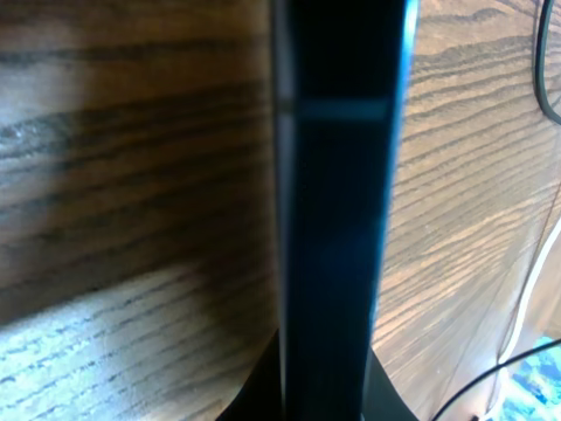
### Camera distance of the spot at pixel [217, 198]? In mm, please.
100 mm

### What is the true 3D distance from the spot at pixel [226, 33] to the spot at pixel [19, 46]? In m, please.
0.039 m

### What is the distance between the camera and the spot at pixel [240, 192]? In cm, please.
10.4 cm

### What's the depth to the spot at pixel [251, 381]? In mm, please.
67 mm

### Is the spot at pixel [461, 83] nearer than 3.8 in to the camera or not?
no

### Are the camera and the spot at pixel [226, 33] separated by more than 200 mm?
no

